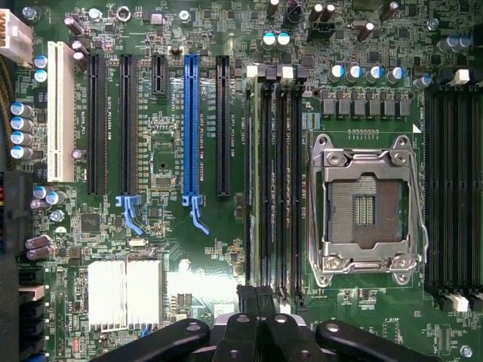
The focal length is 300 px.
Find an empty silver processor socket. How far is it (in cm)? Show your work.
Position in the image: (367, 208)
Opposite edges: (367, 149), (367, 272)
Span in the image = 272 - 149 = 123 px
True span ≈ 8.3 cm
Distance = focal length · true span / span in the image = 300 · 8.3 / 123 = 20.2 cm
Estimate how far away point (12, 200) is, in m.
0.175
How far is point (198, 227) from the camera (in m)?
0.199
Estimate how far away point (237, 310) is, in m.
0.199
